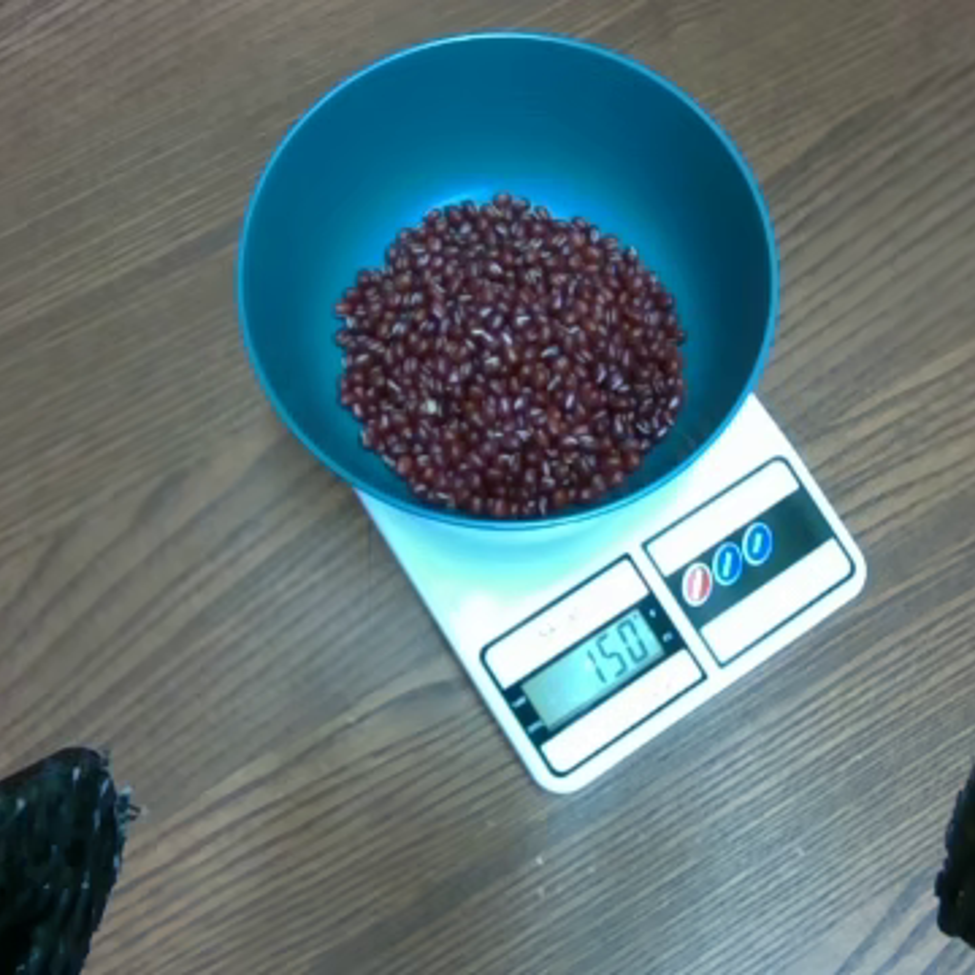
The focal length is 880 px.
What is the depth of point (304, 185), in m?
0.291
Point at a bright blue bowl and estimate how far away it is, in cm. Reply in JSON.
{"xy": [521, 112], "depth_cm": 31.6}
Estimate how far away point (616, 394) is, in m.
0.312
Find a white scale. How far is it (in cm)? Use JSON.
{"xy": [610, 613], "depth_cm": 32.9}
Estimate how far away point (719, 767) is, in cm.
33.7
